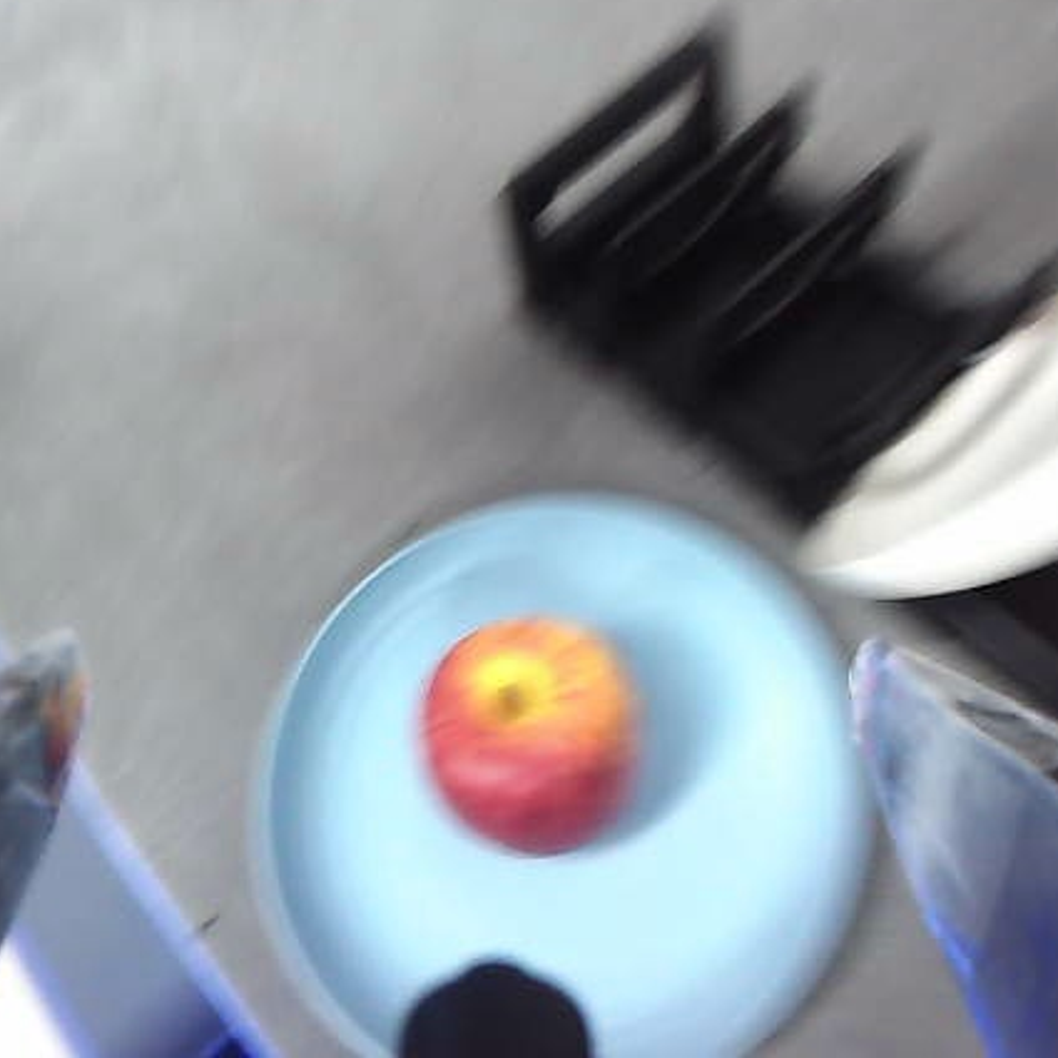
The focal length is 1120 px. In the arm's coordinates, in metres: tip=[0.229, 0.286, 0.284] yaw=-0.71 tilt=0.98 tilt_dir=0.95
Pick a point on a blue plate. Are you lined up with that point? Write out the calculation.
Blue plate: pixel (693, 922)
Spot straight below the gripper: (568, 1022)
Offset right in the image ≈ 0.041 m
Offset up in the image ≈ 0.027 m
Image right, in the arm's axes = (cos(yaw), sin(yaw)) = (cos(-0.71), sin(-0.71)) = (0.758, -0.652)
Image up, in the arm's axes = (-sin(yaw), cos(yaw)) = (0.652, 0.758)
Move = offset right × image right + offset up × image up = 0.041 × (0.758, -0.652) + 0.027 × (0.652, 0.758) = (0.049, -0.006) m
New position = tip + move = (0.229, 0.286) + (0.049, -0.006) = (0.278, 0.280) m
Length of the move = √(0.049² + (-0.006)²) = 0.049 m
Lined up (within 0.02 m)? 0.049 ≥ 0.02, so no
